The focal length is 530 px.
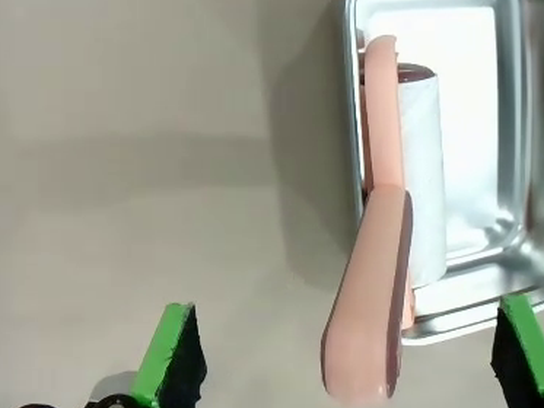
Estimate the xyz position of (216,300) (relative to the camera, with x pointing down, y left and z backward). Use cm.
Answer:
(5.3, 3.1, -28.6)

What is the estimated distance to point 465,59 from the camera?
25.9cm

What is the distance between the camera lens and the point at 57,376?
29.0 centimetres

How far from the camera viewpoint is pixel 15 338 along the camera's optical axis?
27.8cm

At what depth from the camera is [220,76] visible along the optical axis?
24.7cm

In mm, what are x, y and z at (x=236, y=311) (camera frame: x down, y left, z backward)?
(59, 20, -290)

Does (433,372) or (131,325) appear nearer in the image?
(131,325)

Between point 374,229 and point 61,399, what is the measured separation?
0.239 m

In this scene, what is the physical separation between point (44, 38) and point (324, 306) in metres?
0.205

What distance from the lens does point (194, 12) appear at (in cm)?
23.5

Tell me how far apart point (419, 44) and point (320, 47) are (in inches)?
2.04

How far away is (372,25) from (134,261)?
0.560 feet

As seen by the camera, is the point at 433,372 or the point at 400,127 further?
the point at 433,372

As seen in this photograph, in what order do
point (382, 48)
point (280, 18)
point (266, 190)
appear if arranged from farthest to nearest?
1. point (266, 190)
2. point (280, 18)
3. point (382, 48)

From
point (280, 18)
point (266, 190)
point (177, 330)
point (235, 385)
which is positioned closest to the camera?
point (177, 330)

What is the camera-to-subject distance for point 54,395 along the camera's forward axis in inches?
11.56

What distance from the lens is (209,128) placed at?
0.255 m

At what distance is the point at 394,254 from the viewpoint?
0.483ft

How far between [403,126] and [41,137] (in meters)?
0.172

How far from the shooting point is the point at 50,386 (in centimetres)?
29.1

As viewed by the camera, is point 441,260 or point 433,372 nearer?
point 441,260

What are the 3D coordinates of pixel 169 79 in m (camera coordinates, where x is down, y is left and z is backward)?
(-0.058, 0.049, -0.245)

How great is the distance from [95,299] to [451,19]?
0.240 meters
